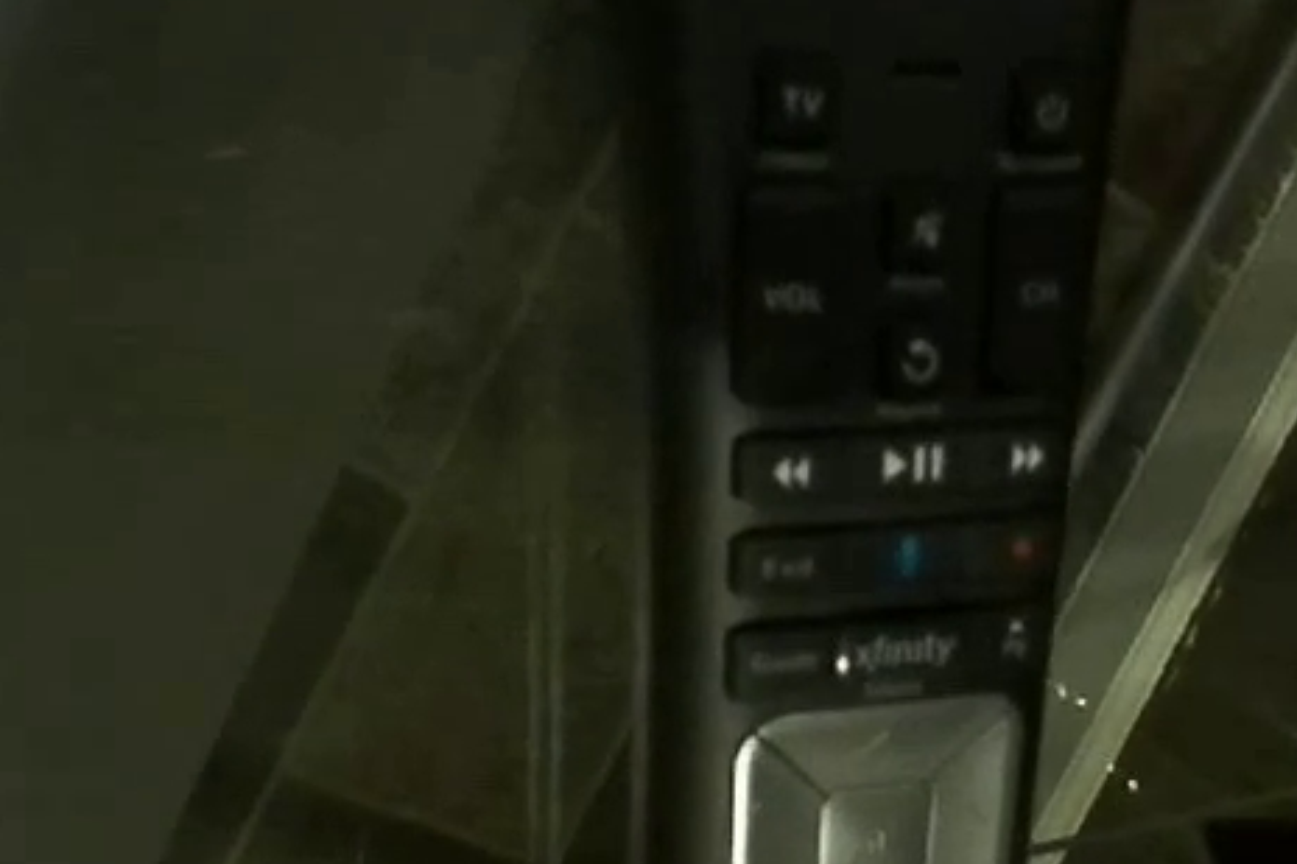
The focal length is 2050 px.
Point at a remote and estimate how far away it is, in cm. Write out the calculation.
Location: (870, 535)
Endpoints: (647, 555), (1058, 555)
Apparent size = 1058 - 647 = 411 px
Real size ≈ 4.3 cm
Distance = focal length * real size / apparent size = 2050 * 4.3 / 411 = 21.4 cm
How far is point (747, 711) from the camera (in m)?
0.212
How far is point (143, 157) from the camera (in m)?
0.197
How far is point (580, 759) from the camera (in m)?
0.243
